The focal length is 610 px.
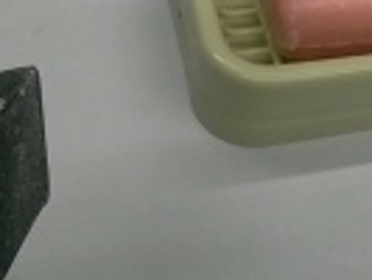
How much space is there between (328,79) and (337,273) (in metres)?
0.055

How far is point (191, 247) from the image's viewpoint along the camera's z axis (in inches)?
7.10

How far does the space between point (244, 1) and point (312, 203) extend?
73 mm

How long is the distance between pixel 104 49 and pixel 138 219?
65 mm

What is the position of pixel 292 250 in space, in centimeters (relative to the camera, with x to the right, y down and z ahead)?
(3.1, 3.2, 18.1)

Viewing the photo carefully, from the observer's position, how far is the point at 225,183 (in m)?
0.191

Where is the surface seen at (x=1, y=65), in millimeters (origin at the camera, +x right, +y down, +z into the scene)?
(-63, -26, 210)

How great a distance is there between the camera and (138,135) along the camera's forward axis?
198 millimetres

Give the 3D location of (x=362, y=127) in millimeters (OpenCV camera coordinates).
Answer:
(58, -4, 198)

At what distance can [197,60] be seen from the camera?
18.6cm

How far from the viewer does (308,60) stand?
183 millimetres

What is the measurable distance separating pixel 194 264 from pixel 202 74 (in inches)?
2.18

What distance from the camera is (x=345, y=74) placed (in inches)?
6.82

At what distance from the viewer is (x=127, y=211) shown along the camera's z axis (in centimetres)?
18.6

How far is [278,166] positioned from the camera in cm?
19.4

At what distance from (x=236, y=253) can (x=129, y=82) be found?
68 millimetres

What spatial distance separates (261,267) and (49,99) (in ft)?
0.287

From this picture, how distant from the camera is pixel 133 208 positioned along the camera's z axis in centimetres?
18.6
